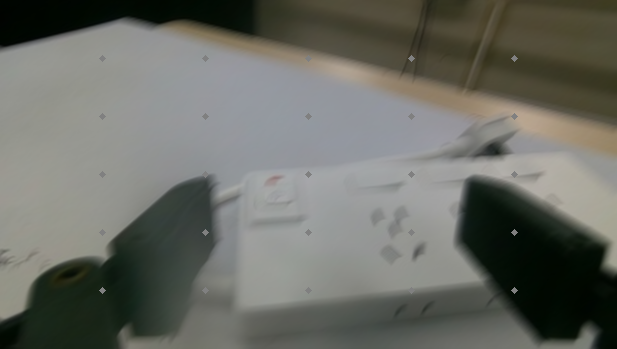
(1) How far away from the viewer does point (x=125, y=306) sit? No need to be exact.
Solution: 7cm
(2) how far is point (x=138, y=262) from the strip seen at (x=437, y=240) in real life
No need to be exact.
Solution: 13cm
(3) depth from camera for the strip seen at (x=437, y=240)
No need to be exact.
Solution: 15cm
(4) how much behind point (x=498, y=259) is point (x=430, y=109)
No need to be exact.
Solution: 22cm
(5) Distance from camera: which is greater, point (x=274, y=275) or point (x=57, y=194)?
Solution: point (x=57, y=194)
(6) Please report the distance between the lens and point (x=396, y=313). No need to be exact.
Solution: 14cm
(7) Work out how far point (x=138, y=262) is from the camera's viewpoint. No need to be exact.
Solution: 6cm
